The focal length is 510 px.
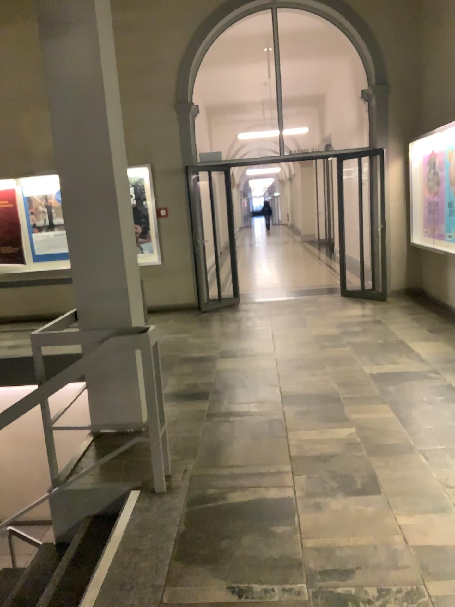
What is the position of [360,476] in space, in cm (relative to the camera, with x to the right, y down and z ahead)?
(73, 98, 276)

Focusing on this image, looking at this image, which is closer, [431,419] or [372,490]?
[372,490]

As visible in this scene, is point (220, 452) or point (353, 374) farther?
point (353, 374)

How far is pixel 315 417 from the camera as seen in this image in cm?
357

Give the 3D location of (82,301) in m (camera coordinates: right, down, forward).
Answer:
(-0.98, 0.03, 3.47)

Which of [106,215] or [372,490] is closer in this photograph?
[372,490]

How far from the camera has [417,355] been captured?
15.5 ft

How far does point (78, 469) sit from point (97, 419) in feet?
1.47

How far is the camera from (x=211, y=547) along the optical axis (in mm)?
2297

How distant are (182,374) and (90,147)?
2.21m

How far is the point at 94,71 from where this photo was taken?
322 cm

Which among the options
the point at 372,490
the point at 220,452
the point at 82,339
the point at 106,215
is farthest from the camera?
the point at 106,215

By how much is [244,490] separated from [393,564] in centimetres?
87

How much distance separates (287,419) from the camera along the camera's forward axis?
3.57 metres

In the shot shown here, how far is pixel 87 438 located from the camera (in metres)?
3.40

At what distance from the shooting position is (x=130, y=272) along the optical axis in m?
3.52

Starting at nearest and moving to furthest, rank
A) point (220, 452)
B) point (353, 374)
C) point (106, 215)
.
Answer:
point (220, 452) < point (106, 215) < point (353, 374)

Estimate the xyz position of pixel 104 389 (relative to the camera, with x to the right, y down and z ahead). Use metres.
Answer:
(-0.85, 0.64, 3.50)

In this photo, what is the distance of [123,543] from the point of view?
238 centimetres

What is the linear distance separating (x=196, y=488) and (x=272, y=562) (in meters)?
0.72

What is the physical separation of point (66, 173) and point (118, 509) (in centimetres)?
211

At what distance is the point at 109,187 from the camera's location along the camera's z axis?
3.36m

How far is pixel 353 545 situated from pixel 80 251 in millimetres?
2395
